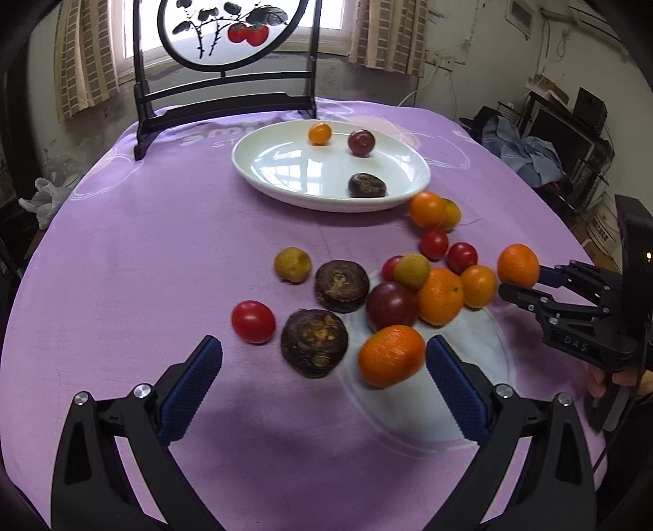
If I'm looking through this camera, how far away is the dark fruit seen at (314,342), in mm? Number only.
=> 145
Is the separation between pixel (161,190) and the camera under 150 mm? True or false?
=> False.
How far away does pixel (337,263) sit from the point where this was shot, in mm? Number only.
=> 192
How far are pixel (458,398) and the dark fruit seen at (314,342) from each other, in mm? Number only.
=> 90
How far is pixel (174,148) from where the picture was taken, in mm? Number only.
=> 347
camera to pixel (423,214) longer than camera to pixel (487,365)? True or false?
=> True.
